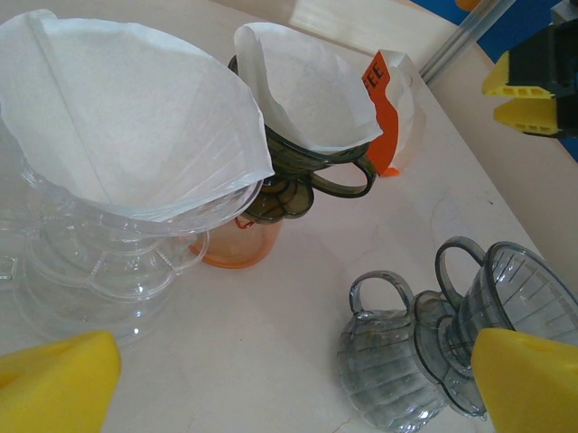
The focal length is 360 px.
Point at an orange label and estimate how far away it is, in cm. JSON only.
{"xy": [376, 77], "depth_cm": 49.5}
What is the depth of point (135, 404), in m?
0.23
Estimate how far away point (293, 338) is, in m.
0.32
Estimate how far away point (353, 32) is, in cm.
74.6
